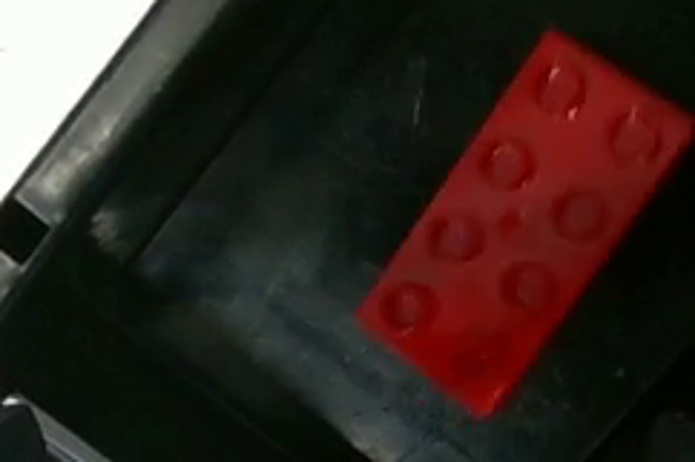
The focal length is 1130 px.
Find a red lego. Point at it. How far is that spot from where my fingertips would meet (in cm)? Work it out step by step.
Where the fingertips would meet: pixel (338, 441), depth ≈ 14.9 cm
Red lego: pixel (575, 147), depth ≈ 19.2 cm
Ahead = object depth - fingertip depth = 19.2 - 14.9 = 4.3 cm
Right of the fingertips ≈ 3.9 cm
Down from the fingertips ≈ -4.5 cm
Straight-line distance = sqrt(ahead^2 + right^2 + down^2) = sqrt(4.3^2 + 3.9^2 + (-4.5)^2) = 7.3 cm
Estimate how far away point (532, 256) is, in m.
0.196
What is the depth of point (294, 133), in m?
0.222
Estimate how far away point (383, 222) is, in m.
0.226
